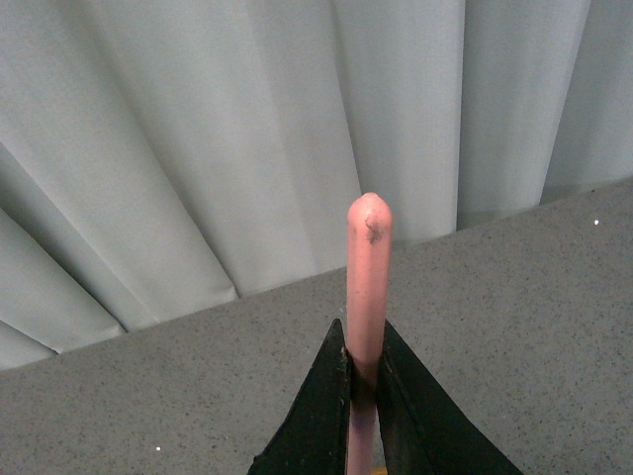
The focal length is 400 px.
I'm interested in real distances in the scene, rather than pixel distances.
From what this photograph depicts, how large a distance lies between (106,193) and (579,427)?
16.63 inches

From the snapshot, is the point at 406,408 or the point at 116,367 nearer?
the point at 406,408

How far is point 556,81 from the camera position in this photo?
14.76 inches

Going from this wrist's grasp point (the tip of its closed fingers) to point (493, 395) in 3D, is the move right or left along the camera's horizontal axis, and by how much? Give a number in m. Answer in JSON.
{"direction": "right", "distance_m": 0.143}

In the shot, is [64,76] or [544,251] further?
[544,251]

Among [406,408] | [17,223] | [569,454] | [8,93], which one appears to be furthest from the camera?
[17,223]

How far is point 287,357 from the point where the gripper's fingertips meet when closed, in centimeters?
31.4

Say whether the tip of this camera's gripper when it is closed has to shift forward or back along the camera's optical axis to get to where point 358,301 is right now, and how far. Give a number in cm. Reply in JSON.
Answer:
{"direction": "back", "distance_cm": 2.0}

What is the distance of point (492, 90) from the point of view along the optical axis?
411 millimetres

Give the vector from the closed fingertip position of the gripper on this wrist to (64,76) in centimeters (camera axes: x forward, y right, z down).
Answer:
(16.3, -17.8, -13.5)

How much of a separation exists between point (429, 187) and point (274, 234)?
177 mm

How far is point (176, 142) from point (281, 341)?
221 millimetres

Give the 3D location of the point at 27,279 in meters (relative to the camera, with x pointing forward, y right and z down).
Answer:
(0.370, -0.275, 0.035)

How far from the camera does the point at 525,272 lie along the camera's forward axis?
1.358 ft

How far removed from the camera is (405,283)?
17.08 inches

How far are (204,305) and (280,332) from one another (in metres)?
0.103

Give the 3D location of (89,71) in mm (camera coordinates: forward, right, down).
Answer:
(274, -160, -120)

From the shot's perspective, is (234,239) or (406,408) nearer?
(406,408)

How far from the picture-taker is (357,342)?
0.083 m

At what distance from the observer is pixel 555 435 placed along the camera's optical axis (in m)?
0.305

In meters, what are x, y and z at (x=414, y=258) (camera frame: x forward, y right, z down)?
(0.456, 0.113, 0.019)

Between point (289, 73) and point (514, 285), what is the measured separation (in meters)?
0.304

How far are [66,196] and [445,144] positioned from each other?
1.121 feet

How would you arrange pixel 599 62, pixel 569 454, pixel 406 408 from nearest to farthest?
pixel 406 408 < pixel 569 454 < pixel 599 62

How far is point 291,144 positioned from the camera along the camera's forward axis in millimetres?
343

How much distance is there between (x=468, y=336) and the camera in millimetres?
376

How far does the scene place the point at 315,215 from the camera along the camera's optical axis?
1.333 feet
